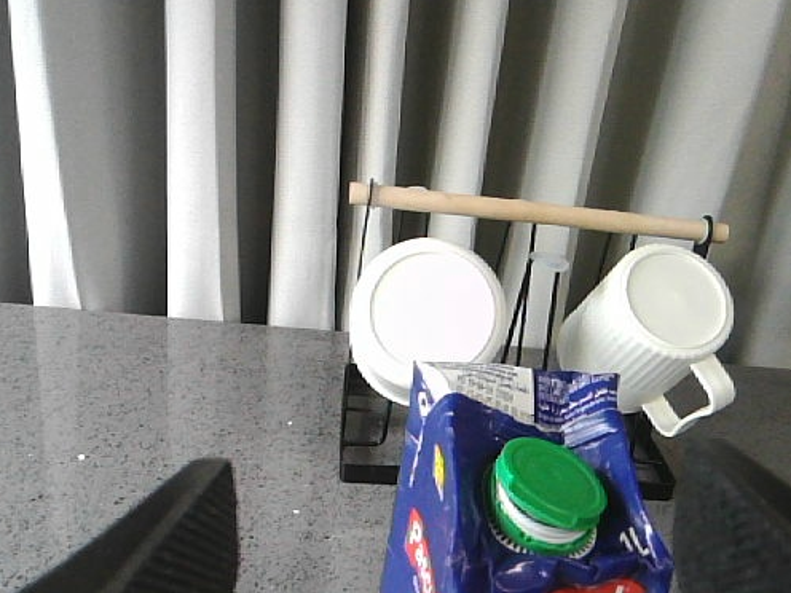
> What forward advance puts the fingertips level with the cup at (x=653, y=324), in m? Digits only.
0.318
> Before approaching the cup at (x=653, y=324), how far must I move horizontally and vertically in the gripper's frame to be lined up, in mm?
right: 109; down: 94
